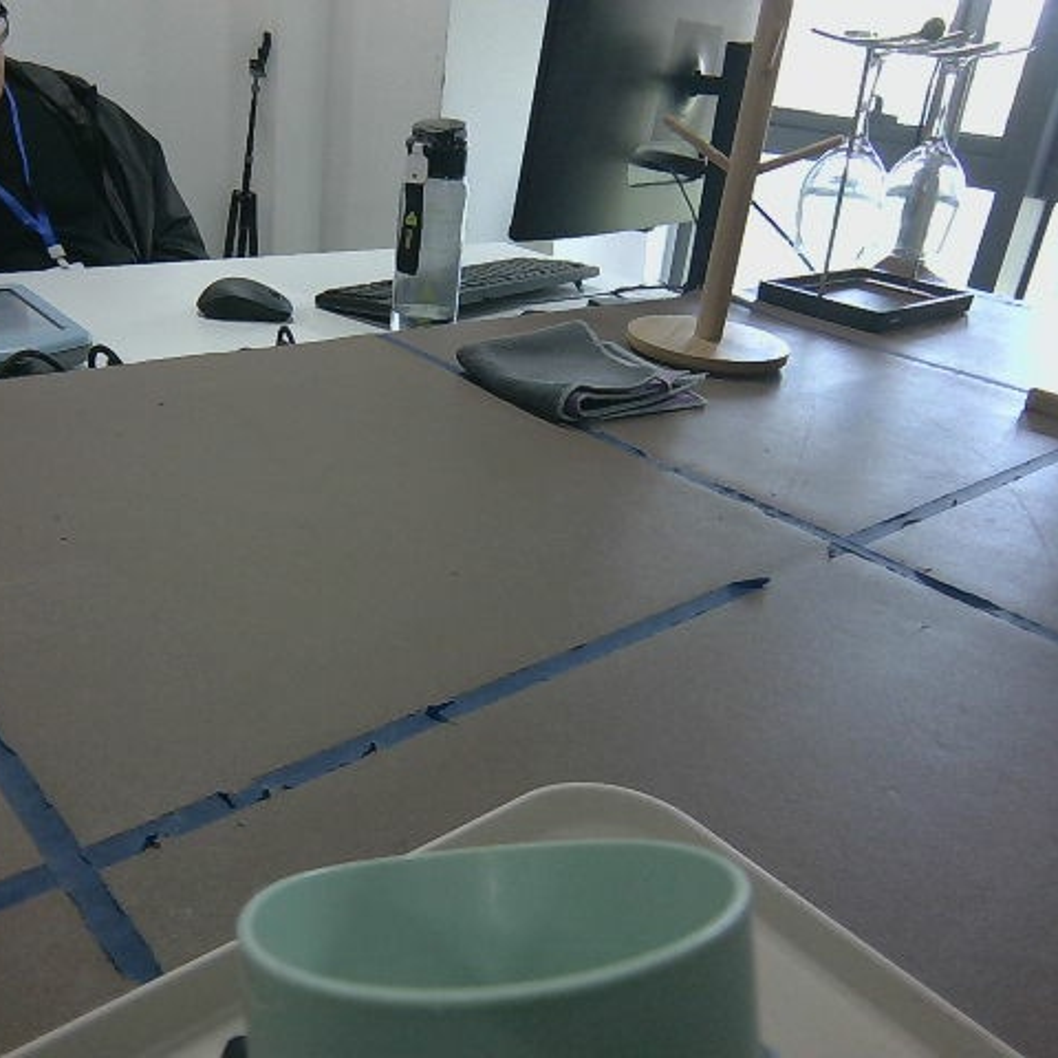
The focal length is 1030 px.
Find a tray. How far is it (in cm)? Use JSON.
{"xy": [865, 298], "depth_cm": 102.2}
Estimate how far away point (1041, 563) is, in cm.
50.8
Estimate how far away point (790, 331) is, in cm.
92.4
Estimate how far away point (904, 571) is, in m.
0.49
